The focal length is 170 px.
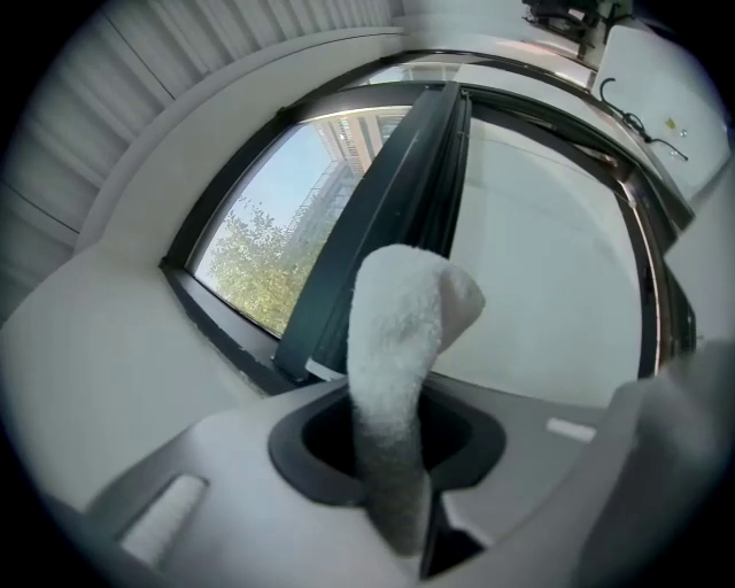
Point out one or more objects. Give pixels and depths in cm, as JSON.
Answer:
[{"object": "cloth", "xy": [397, 345], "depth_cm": 8.5}]

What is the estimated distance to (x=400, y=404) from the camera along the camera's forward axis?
76 mm

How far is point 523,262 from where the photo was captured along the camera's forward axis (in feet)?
0.73

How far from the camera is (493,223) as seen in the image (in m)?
0.25

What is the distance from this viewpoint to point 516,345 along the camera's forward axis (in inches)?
7.59

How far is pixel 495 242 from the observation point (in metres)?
0.24

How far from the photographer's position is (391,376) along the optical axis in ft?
0.26

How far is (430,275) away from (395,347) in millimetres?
42

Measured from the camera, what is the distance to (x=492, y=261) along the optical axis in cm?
23.2

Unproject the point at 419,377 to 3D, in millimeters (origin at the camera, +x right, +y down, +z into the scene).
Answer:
(23, 43, 80)

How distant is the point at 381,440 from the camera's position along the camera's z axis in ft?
0.24

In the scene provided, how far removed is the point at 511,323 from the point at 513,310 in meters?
0.02

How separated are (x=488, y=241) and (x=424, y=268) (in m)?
0.23

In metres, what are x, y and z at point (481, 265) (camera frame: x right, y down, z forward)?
(0.161, -0.037, 0.232)

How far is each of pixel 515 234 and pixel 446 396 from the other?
302 millimetres
